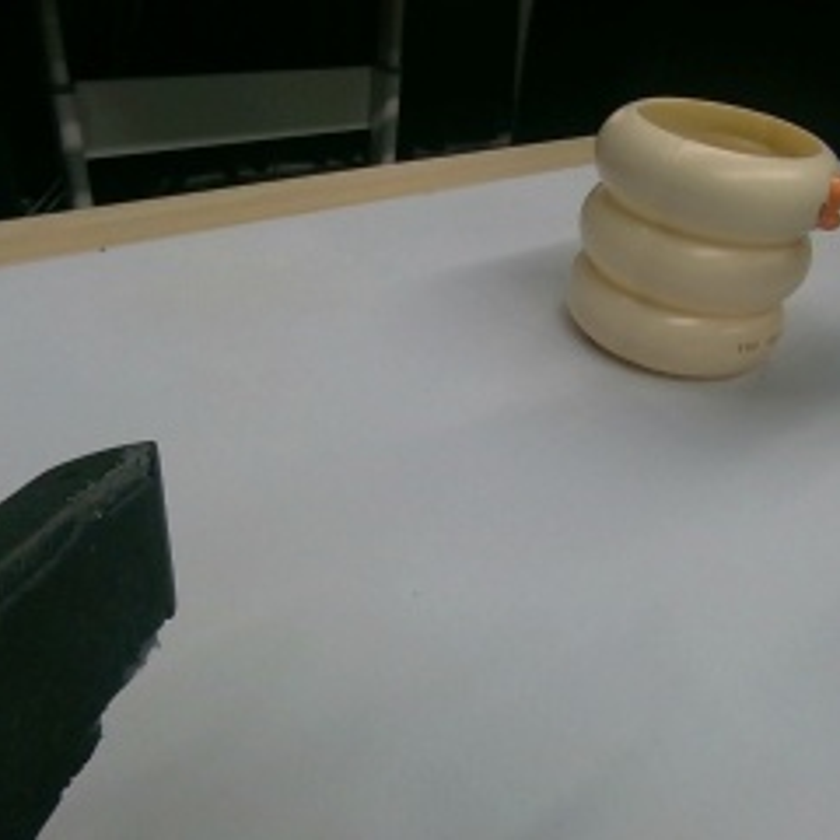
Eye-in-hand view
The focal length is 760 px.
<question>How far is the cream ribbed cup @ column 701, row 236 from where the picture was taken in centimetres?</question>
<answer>around 29.9 cm</answer>
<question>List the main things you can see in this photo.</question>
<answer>I can see a cream cup, a pale tabletop with a wooden edge, a dark gripper finger and a pale frame in the dark background.</answer>
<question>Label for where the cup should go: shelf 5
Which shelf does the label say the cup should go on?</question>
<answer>The label says the cup should go on shelf 5.</answer>
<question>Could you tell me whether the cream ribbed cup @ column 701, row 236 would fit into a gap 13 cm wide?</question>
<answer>yep</answer>
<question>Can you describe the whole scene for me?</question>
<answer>A cream cup made of stacked rounded rings stands toward the upper right of a plain, pale surface with a light wood edge. A dark gripper finger with a worn edge reaches in from the lower left. The background is dark, with part of a pale metal frame showing.</answer>
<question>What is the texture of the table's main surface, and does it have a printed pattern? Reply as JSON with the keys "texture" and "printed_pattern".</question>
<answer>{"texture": "smooth", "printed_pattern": false}</answer>
